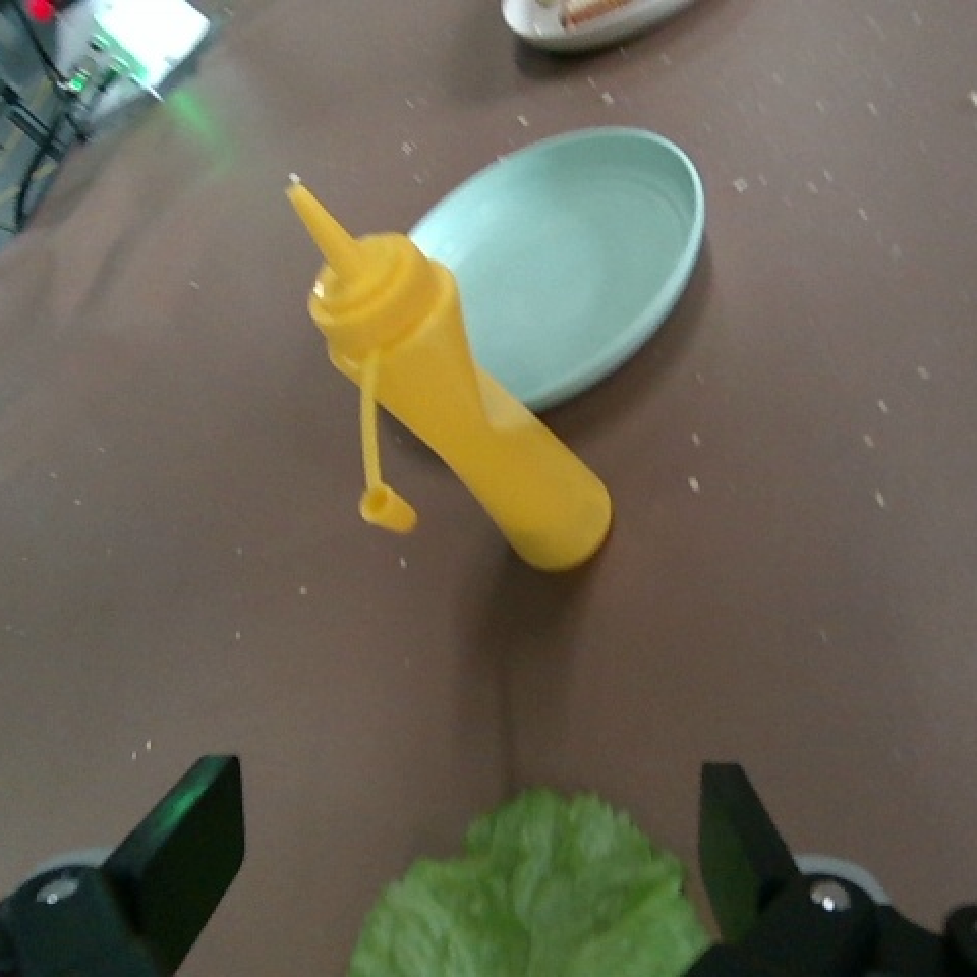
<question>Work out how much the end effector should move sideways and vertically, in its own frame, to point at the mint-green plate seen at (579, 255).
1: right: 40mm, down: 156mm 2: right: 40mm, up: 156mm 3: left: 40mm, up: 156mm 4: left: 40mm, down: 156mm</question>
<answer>2</answer>
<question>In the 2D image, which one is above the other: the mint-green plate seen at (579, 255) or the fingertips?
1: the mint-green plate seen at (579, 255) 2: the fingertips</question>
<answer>1</answer>
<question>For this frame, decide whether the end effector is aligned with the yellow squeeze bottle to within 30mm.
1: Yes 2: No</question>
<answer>2</answer>
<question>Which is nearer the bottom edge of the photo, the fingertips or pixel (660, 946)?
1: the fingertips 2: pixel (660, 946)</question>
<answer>2</answer>
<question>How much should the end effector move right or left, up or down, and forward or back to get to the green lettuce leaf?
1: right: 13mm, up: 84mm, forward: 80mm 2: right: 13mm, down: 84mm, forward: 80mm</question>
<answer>2</answer>
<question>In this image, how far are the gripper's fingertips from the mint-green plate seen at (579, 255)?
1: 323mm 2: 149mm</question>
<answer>1</answer>
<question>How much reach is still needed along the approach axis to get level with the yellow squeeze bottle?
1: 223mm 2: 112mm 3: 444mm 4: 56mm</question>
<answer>2</answer>
